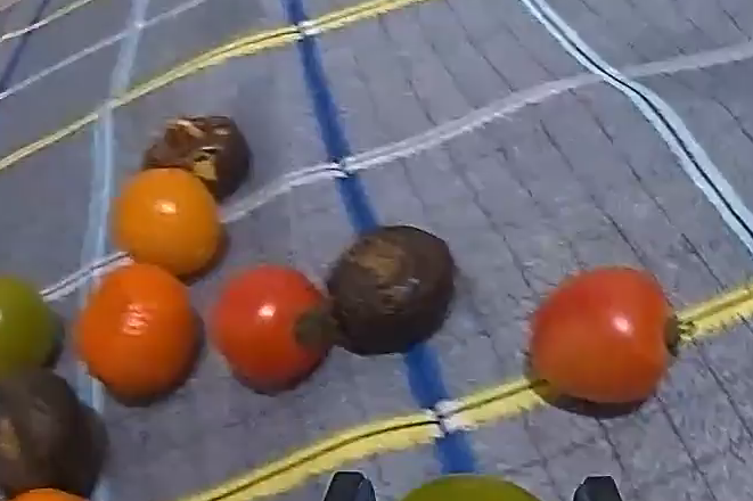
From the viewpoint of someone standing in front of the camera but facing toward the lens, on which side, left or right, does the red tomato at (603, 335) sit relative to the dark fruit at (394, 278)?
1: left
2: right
1

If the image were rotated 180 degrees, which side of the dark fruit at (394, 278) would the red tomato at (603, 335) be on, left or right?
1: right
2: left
2

